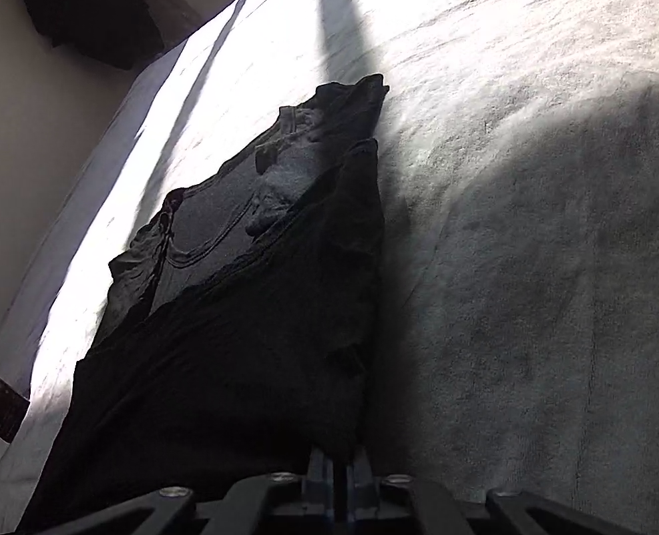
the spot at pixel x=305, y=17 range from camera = 71.2 cm
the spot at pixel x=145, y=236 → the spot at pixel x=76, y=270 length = 32.3 cm
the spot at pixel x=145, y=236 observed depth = 55.1 cm
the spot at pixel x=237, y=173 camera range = 47.1 cm
